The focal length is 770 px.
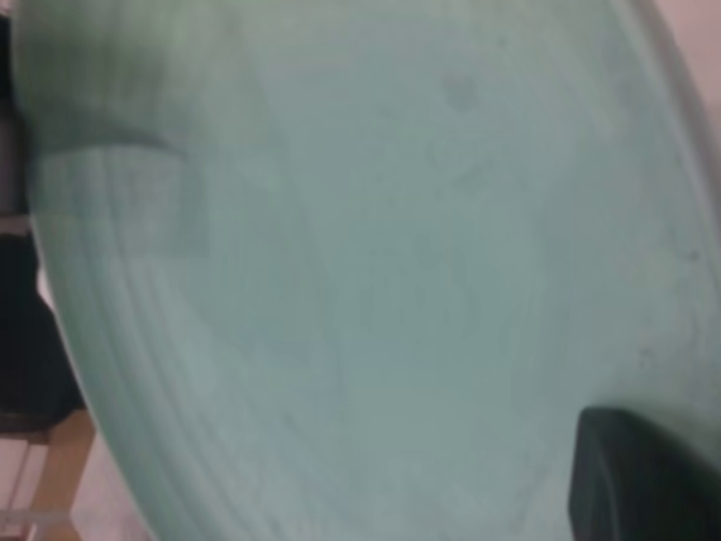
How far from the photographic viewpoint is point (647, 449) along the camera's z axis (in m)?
0.11

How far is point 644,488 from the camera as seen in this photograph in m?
0.10

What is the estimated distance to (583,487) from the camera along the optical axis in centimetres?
11.8

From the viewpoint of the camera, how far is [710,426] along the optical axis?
110 mm

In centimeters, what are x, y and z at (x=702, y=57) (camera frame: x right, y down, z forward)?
(11.5, -7.2, 26.5)

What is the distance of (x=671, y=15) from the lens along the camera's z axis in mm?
277

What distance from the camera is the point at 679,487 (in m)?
0.10

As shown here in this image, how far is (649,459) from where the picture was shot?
0.11m

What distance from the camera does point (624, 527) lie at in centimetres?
9.1

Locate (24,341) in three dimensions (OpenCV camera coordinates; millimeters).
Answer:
(-639, 136, 1461)

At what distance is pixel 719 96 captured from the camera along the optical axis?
25.9 centimetres

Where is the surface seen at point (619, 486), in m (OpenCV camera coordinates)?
(0.033, 0.028, 0.100)
